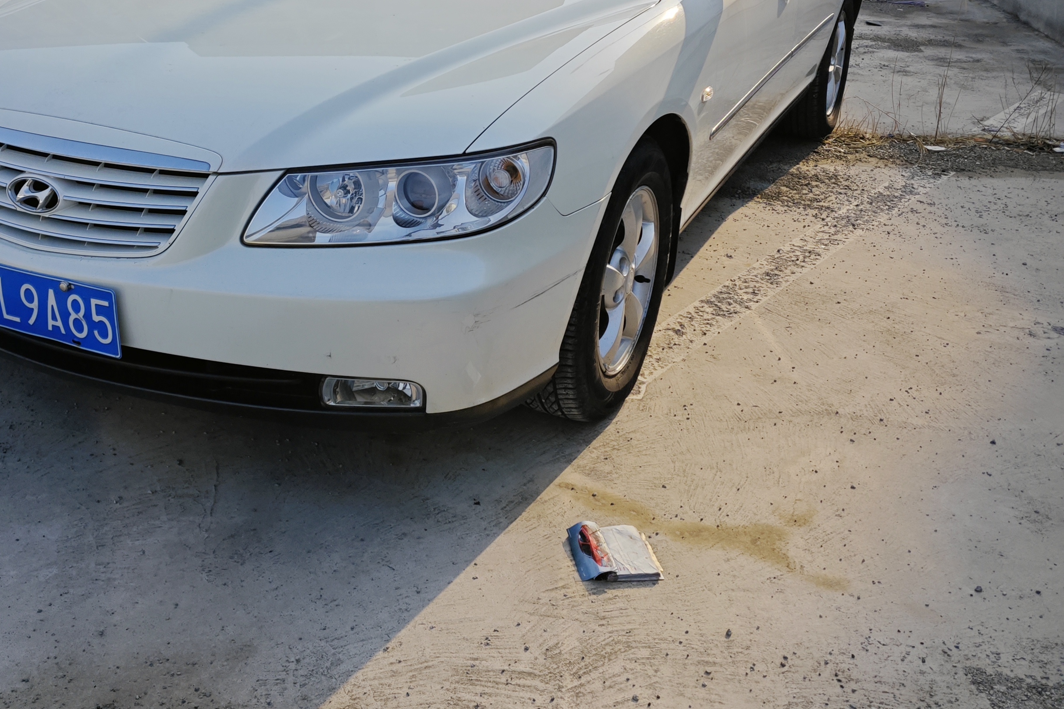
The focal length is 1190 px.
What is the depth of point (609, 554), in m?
2.305
